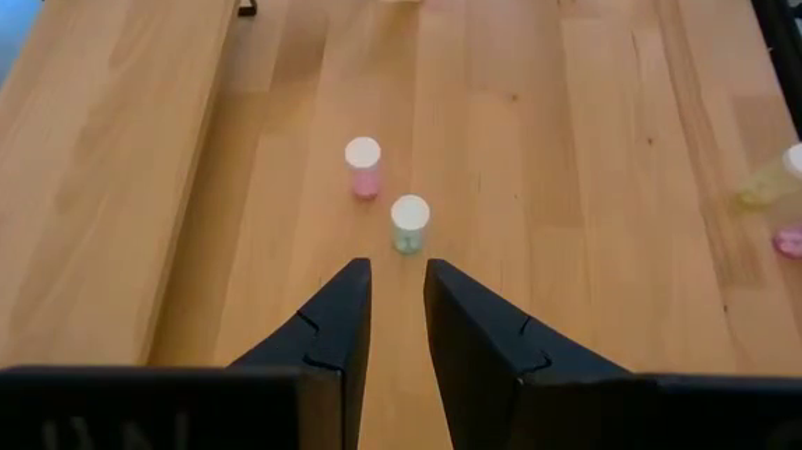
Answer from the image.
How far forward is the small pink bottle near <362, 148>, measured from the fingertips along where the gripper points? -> 9.2 inches
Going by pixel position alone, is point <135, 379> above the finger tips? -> no
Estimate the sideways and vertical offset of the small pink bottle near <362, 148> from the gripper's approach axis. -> 0.3 inches left, 0.9 inches down
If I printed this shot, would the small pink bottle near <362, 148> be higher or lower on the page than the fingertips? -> higher
